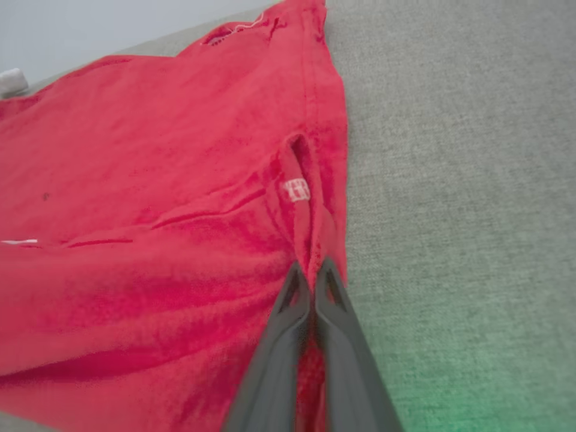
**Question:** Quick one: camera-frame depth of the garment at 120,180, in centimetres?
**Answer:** About 14.8 centimetres.

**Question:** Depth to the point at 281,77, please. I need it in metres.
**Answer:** About 0.141 metres.

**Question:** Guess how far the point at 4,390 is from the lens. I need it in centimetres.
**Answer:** About 11.6 centimetres.

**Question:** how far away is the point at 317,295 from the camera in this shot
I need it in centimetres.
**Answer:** About 8.4 centimetres.

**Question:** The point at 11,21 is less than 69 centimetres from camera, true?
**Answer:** Yes.

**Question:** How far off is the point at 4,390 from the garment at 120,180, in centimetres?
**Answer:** About 9.7 centimetres.

